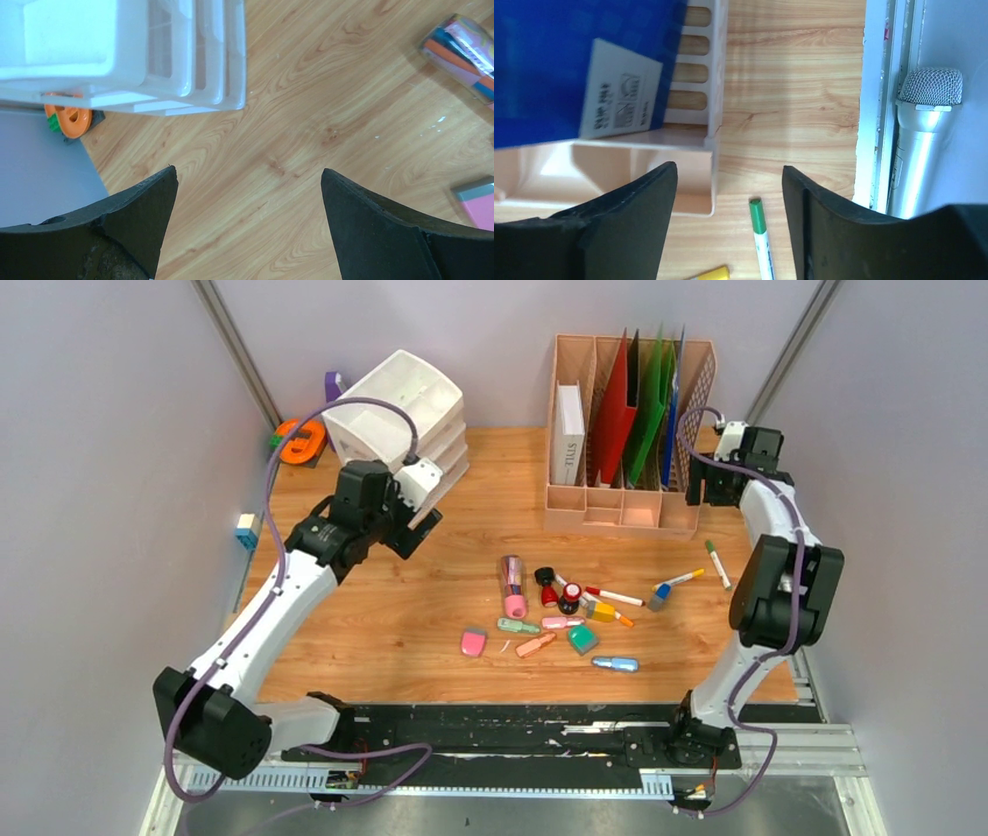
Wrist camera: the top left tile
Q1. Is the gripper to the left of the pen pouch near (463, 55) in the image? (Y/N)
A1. Y.

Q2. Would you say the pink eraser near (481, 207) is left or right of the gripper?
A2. Right.

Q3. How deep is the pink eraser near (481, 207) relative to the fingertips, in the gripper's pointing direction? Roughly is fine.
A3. 3 cm.

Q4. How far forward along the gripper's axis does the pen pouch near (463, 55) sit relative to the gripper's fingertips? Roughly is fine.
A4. 14 cm.

